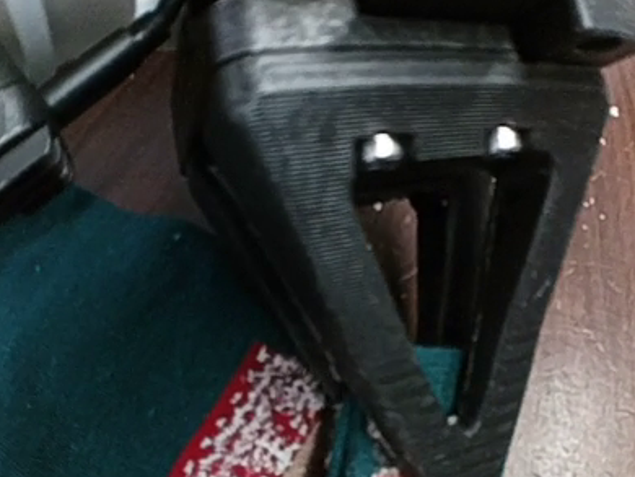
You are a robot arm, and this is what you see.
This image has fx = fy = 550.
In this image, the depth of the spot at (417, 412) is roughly 80 mm.
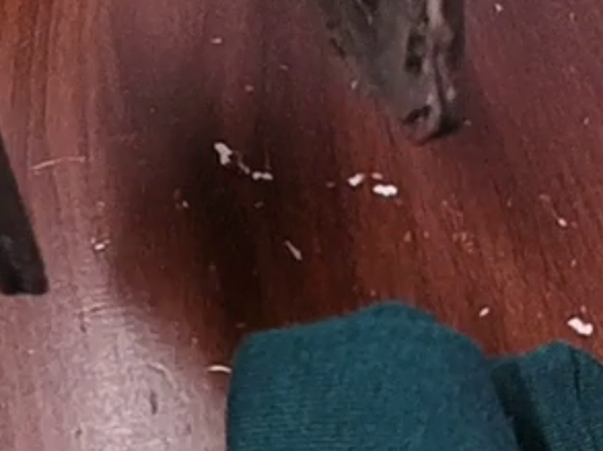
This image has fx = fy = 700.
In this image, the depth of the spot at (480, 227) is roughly 142 mm.
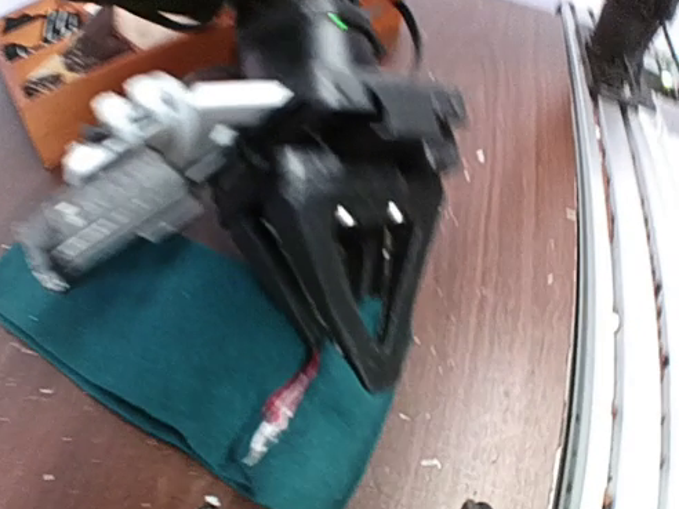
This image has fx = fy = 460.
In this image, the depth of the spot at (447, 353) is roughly 196 mm.
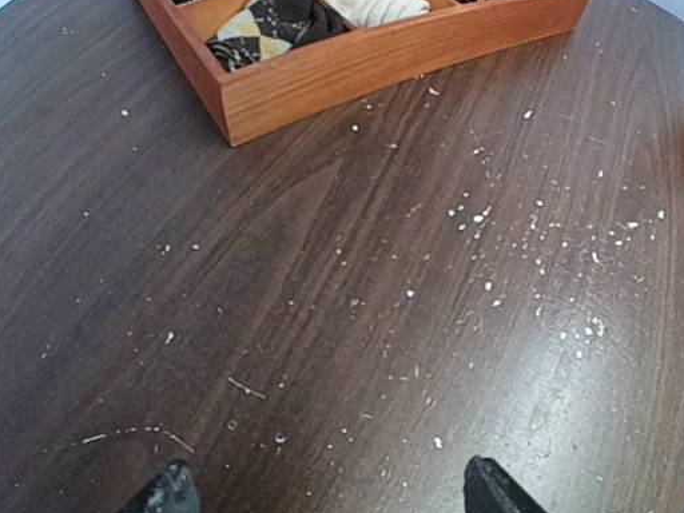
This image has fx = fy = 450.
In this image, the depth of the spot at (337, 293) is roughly 214 mm.
